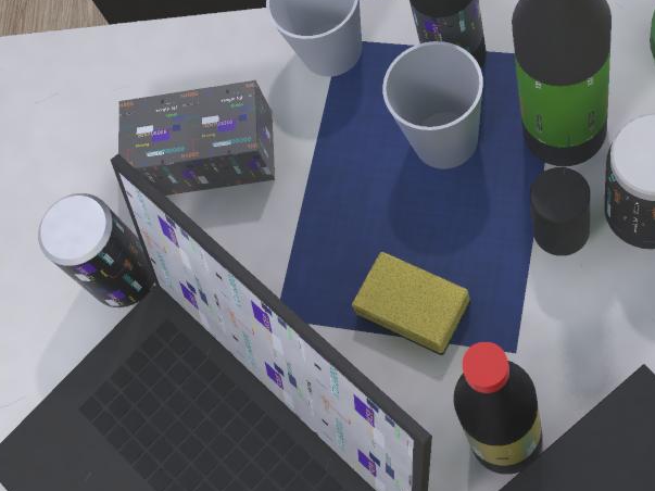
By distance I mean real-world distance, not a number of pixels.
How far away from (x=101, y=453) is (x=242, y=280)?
27.5cm

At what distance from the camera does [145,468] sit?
1001 millimetres

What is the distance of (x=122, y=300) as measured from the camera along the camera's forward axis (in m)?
1.054

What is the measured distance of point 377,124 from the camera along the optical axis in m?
1.091

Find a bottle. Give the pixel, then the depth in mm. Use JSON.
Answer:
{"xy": [562, 50], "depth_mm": 859}

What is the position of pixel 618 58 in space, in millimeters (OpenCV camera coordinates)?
(272, -175, 1066)

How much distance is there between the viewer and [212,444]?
997 millimetres

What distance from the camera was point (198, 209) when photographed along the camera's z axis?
3.600 ft

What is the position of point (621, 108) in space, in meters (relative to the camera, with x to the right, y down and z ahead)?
(0.270, -0.126, 1.047)

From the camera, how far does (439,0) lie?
0.963m

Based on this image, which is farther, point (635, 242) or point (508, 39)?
point (508, 39)

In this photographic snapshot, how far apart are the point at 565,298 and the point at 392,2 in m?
0.350

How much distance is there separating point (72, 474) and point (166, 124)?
32.3 cm

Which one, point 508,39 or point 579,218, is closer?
point 579,218

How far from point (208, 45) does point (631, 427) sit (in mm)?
568

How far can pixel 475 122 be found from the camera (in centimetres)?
99.3

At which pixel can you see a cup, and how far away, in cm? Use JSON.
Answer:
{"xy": [437, 99], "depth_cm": 105.9}

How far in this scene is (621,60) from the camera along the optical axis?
1064 millimetres
